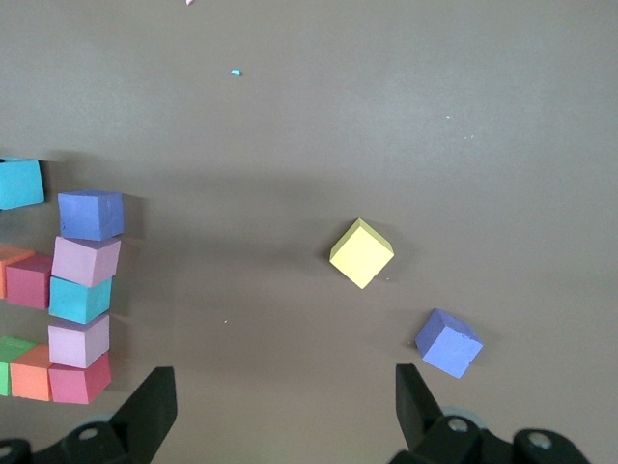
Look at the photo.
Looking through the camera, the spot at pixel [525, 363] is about 55.3 centimeters away.
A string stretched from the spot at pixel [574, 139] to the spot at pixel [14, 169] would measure 75.3 centimeters.
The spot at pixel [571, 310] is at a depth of 52.9 centimeters.
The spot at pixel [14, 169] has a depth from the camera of 51.4 centimeters.
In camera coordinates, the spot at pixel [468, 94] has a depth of 48.1 centimeters.
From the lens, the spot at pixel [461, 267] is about 53.1 centimeters away.
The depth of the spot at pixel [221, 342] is 59.8 centimeters.
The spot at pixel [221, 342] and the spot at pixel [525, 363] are 46.7 centimeters apart.
